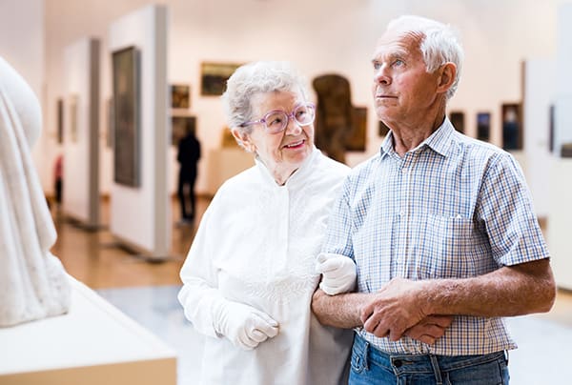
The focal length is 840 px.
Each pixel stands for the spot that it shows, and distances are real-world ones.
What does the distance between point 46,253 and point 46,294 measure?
10cm

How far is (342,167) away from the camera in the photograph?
327cm

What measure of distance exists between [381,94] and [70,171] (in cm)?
1786

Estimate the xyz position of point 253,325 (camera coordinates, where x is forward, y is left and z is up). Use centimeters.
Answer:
(294, 12, -47)

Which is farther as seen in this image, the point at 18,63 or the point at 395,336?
the point at 18,63

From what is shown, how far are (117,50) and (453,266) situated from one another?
1287cm

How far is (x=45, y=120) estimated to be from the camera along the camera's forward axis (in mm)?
24000

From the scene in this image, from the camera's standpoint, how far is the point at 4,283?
1899 millimetres

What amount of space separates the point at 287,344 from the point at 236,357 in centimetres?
22

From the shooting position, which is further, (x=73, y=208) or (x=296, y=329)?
(x=73, y=208)

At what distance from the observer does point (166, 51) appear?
12.9 metres

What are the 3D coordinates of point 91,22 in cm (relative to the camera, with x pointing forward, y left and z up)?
(2406, 557, 489)

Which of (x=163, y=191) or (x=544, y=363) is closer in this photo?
(x=544, y=363)

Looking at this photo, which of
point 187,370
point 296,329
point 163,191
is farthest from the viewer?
point 163,191

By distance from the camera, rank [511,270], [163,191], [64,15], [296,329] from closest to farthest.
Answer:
[511,270] < [296,329] < [163,191] < [64,15]

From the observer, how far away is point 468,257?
2609 mm

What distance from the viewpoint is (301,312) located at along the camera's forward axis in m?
2.97

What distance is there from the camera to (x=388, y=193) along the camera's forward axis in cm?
279

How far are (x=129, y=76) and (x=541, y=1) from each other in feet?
41.6

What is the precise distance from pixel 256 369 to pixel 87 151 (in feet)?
51.2

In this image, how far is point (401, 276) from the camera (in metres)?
2.67

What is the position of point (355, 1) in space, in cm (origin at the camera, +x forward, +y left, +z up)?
(2408, -199, 549)

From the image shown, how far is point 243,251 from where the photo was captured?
3131 mm
